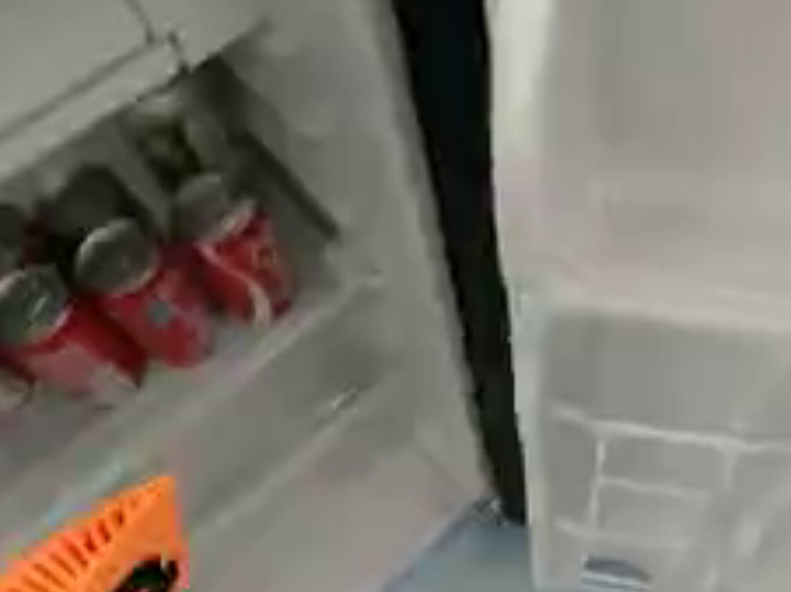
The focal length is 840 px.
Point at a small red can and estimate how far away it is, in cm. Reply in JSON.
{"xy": [225, 229], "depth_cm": 50.4}
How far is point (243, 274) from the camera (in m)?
0.531
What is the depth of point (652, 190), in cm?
34.0
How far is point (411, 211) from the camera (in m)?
0.436
